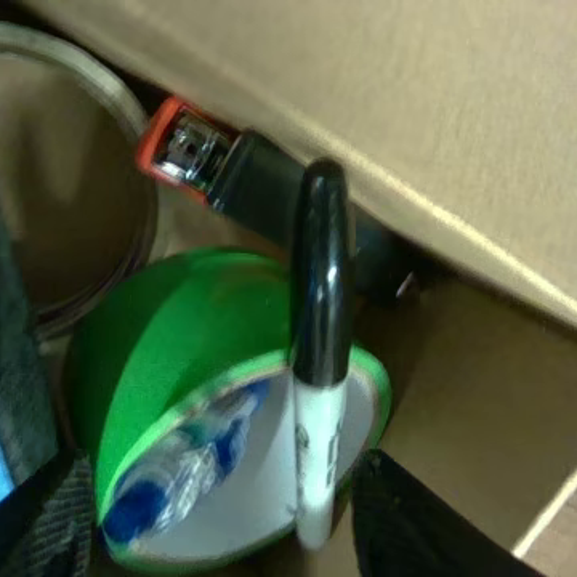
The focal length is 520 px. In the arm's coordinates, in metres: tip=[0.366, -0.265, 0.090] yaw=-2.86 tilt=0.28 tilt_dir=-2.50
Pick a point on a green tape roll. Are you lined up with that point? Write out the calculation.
Green tape roll: pixel (183, 337)
Where the gripper would land: (196, 402)
Gap right in the image ≈ 0.000 m
Gap up in the image ≈ 0.009 m
Image right, in the arm's axes = (cos(yaw), sin(yaw)) = (cos(-2.86), sin(-2.86)) = (-0.961, -0.278)
Image up, in the arm's axes = (-sin(yaw), cos(yaw)) = (0.278, -0.961)
Move = gap right × image right + gap up × image up = 0.000 × (-0.961, -0.278) + 0.009 × (0.278, -0.961) = (0.003, -0.009) m
Goal = tip + move = (0.366, -0.265) + (0.003, -0.009) = (0.369, -0.274) m
Distance to move = √(0.003² + (-0.009)²) = 0.009 m
Lined up (within 0.02 m)? 0.009 < 0.02, so yes
